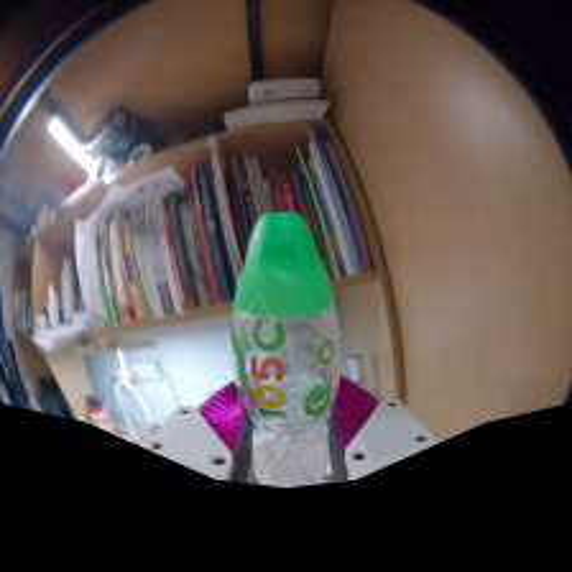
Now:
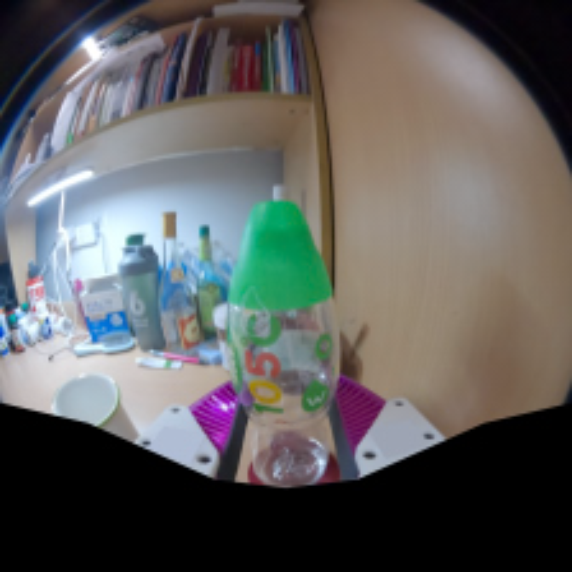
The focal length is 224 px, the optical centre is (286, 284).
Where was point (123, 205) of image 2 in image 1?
[185, 349]
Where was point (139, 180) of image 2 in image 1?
[196, 324]
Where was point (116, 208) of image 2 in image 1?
[177, 351]
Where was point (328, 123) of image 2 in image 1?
[396, 306]
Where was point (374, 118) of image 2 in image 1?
[447, 339]
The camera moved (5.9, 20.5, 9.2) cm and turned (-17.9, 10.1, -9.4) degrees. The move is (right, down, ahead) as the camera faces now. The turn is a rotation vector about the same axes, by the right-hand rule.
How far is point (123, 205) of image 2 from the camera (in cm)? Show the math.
Same point in image 1: (185, 349)
Lens distortion: too large to triangulate
Depth ≈ 55.6 cm
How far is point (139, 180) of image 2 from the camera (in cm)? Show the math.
Same point in image 1: (196, 324)
Lens distortion: too large to triangulate
Depth ≈ 55.3 cm
